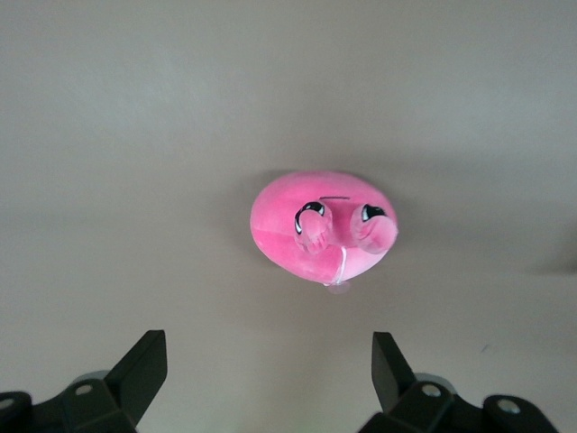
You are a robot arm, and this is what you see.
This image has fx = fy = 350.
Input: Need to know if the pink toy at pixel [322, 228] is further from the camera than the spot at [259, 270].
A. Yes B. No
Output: B.
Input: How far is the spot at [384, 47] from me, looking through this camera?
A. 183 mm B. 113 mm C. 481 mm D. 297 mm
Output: C.
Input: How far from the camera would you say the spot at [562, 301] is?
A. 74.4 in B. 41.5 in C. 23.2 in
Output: C.
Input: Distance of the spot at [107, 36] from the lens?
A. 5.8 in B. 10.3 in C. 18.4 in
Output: C.
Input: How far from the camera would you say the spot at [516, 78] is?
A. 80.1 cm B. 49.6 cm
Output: B.
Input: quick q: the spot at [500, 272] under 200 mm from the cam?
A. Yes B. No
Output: B.
